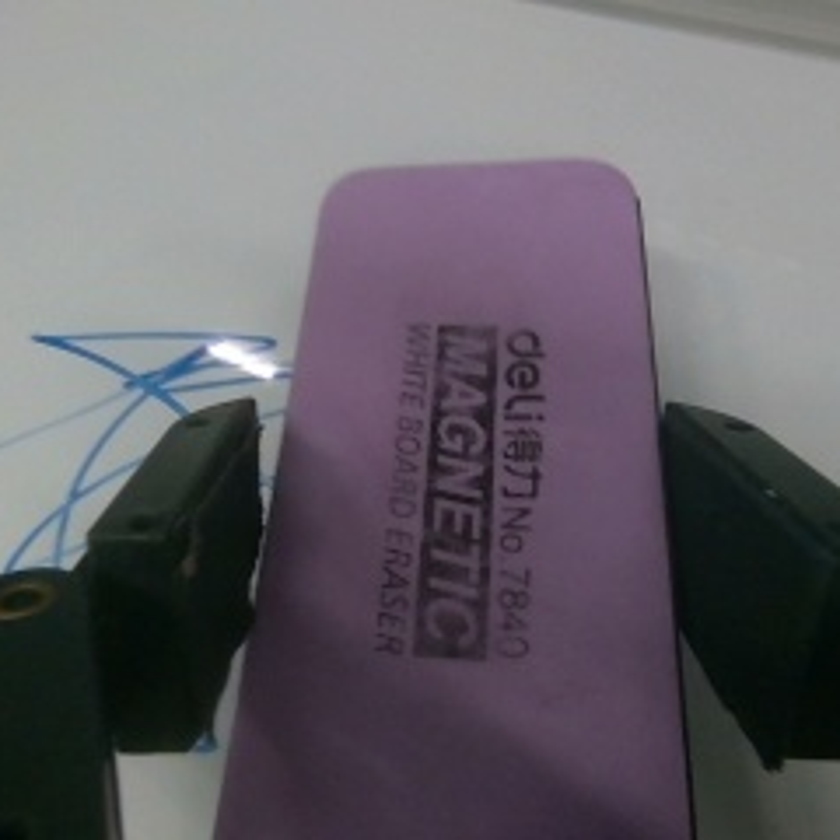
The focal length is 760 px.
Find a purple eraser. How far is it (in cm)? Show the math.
Location: (460, 694)
Opposite edges: (274, 500), (659, 500)
Span in pixels = 659 - 274 = 385 px
Real span ≈ 4.3 cm
Distance = focal length × real span / span in pixels = 760 × 4.3 / 385 = 8.5 cm
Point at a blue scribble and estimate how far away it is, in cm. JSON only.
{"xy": [155, 390], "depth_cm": 14.7}
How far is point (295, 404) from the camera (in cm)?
9.4
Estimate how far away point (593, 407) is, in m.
0.09
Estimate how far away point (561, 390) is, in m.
0.09
